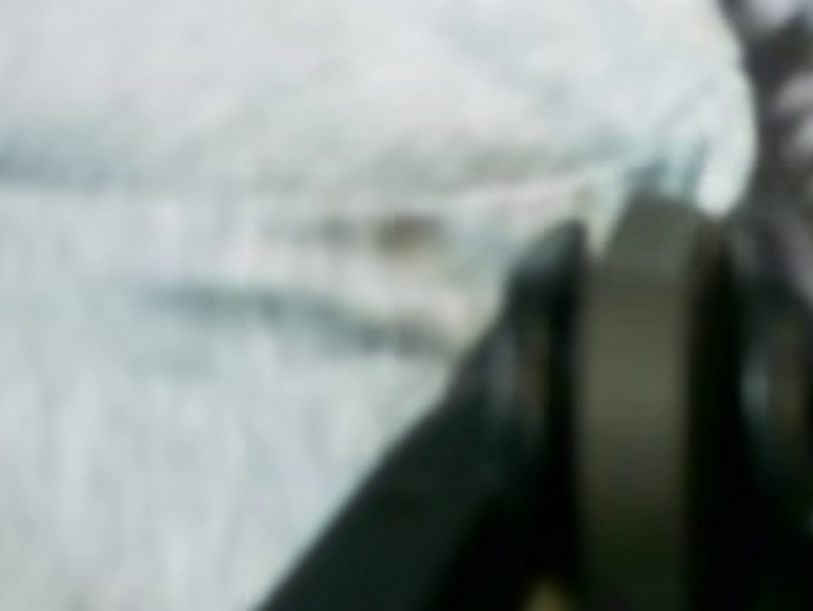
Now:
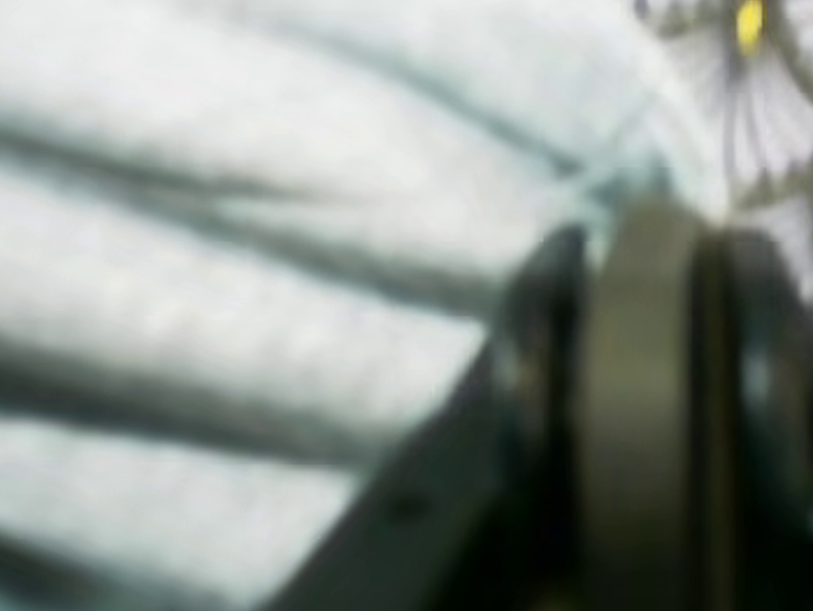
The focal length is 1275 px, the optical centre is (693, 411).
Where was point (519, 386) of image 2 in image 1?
on the gripper
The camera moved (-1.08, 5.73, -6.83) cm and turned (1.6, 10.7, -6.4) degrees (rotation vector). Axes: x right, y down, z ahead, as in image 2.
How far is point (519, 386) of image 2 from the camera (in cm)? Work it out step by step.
Match in image 1: it moves with the camera, so can't triangulate
Depth ≈ 9.6 cm
